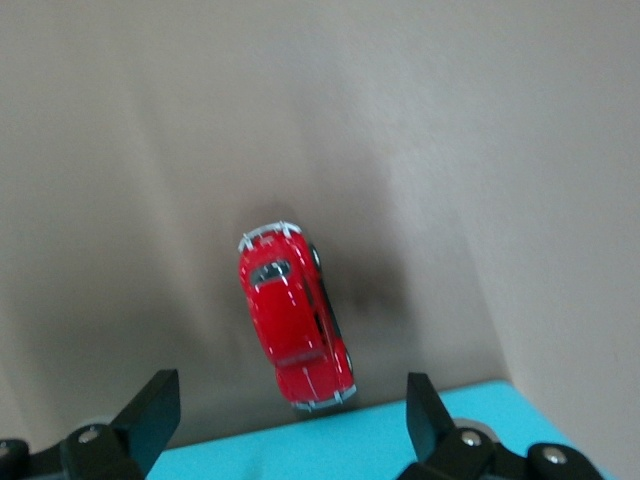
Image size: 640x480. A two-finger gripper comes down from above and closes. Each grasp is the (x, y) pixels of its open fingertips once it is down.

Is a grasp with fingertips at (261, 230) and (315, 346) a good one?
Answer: No

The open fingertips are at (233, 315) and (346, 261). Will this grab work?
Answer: Yes

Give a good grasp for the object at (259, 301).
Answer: [[250, 329], [346, 300]]

